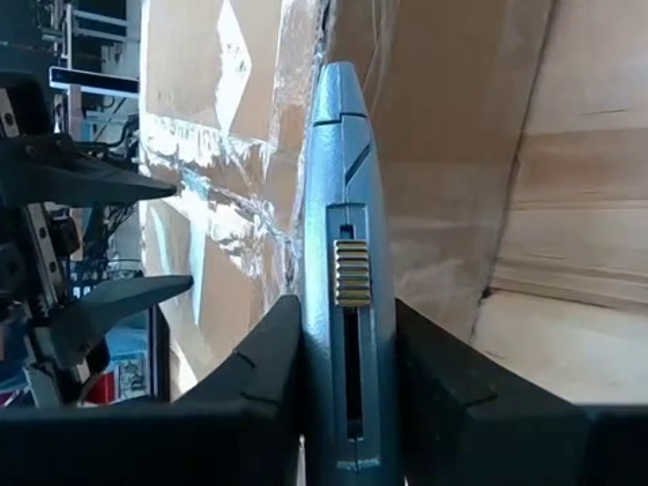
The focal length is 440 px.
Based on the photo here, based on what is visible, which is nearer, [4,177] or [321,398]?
[321,398]

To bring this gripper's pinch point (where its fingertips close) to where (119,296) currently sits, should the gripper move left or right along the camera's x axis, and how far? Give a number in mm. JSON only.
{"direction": "left", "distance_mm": 123}

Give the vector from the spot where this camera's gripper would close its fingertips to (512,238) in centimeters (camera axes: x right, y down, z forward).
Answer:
(6.8, -2.0, 6.5)

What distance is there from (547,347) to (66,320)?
23.8cm

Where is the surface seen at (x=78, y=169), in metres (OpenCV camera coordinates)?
(-0.127, -0.038, 0.220)

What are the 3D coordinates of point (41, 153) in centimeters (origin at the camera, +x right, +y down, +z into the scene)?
(-14.0, -4.5, 20.9)

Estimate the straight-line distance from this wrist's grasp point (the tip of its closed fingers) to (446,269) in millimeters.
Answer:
72

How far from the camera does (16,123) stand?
21.7 cm

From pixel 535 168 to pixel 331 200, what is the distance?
0.114m

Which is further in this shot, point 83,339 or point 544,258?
point 83,339

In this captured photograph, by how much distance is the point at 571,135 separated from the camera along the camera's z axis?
0.507ft

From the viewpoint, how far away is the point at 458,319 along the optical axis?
0.180m

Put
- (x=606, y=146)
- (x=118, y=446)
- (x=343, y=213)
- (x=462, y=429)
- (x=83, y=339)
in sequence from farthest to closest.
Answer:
(x=83, y=339)
(x=606, y=146)
(x=343, y=213)
(x=462, y=429)
(x=118, y=446)

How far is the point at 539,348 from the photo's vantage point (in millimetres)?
167

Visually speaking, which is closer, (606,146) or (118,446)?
(118,446)

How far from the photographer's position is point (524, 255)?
0.560ft

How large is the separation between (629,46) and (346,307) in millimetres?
130

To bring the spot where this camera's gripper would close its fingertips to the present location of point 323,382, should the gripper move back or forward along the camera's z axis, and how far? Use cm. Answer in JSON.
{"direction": "back", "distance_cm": 3.2}

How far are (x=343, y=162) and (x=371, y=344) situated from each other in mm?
35

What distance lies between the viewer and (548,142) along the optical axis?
16.1 centimetres

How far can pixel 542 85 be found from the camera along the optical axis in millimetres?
163

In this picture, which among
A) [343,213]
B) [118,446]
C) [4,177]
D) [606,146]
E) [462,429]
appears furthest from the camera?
[4,177]

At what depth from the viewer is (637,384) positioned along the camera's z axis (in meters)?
0.140

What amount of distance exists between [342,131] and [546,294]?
0.116 m

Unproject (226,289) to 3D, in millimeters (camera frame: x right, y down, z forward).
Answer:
(-46, 22, 203)

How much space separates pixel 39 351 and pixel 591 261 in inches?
10.64

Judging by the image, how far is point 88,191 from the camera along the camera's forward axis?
0.219 metres
